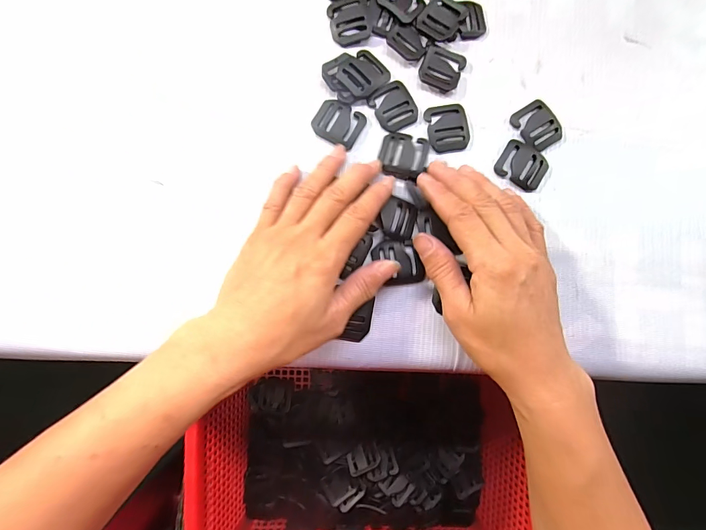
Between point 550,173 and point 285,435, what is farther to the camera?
point 285,435

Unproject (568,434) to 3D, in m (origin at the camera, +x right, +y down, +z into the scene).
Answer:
(0.118, 0.093, 0.206)

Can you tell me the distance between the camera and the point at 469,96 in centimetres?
28.4

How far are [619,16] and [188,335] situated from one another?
15.57 inches

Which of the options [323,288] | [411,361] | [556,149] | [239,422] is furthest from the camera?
[239,422]

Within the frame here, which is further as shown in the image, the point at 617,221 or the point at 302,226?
the point at 617,221

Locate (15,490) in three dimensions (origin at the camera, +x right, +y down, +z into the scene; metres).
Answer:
(-0.169, 0.113, 0.187)

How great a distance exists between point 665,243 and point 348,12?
29.0cm

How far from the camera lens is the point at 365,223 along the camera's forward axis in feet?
0.78

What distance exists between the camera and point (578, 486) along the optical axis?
0.672 feet

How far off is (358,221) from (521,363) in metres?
0.13

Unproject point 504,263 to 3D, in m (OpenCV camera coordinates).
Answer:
(0.086, -0.001, 0.211)

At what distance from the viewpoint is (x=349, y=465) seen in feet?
1.26

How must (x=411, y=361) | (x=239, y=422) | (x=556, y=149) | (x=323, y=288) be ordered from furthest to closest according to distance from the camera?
(x=239, y=422) → (x=556, y=149) → (x=411, y=361) → (x=323, y=288)

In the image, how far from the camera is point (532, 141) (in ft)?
0.91

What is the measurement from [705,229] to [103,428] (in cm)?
41.0

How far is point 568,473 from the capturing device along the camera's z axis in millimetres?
205

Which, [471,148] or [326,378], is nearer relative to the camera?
[471,148]

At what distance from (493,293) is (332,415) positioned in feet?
0.83

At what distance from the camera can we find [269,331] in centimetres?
20.8

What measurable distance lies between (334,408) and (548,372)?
24.6 cm

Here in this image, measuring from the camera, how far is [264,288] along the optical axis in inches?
8.42

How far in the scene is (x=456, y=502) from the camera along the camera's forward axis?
0.39 meters
